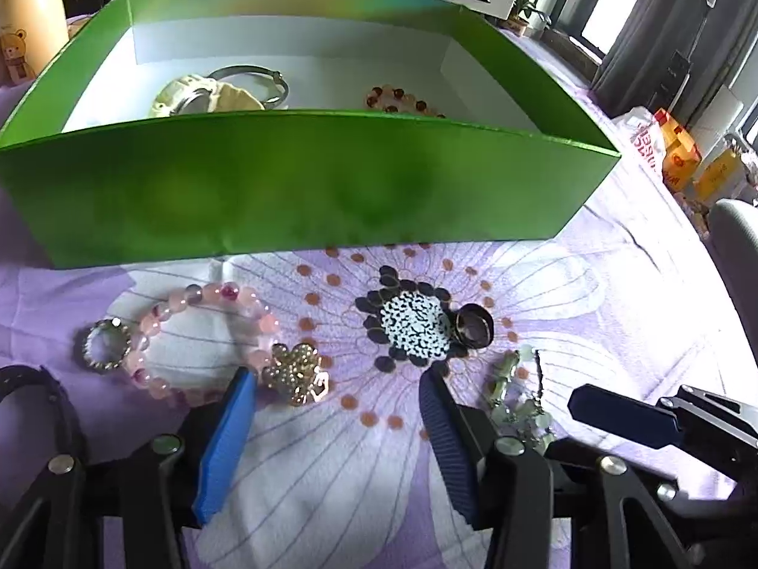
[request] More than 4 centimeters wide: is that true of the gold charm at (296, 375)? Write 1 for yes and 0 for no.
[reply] 0
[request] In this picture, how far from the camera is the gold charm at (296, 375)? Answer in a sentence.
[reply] The camera is 12.8 centimeters from the gold charm at (296, 375).
